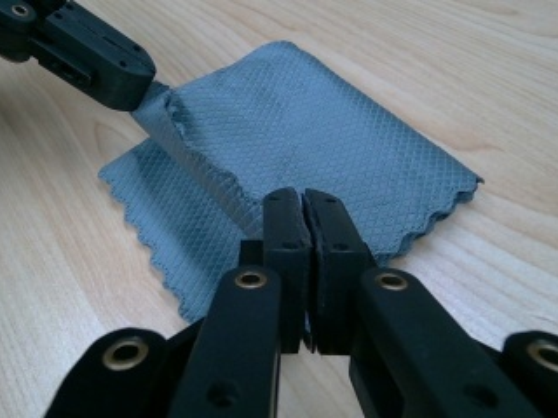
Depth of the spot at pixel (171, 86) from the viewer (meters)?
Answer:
0.215 meters.
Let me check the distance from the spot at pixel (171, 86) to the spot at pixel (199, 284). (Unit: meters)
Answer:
0.127 meters.
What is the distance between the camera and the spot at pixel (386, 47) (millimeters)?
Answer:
216 millimeters.
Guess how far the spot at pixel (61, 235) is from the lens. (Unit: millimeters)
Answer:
167 millimeters.
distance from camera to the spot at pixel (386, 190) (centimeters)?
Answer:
13.5 centimeters.
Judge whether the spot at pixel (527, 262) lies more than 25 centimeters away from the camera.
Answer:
Nope.
